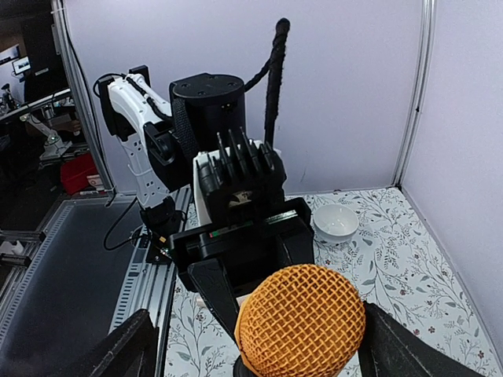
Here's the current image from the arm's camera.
Horizontally, the orange microphone is offset from the gripper to the right.
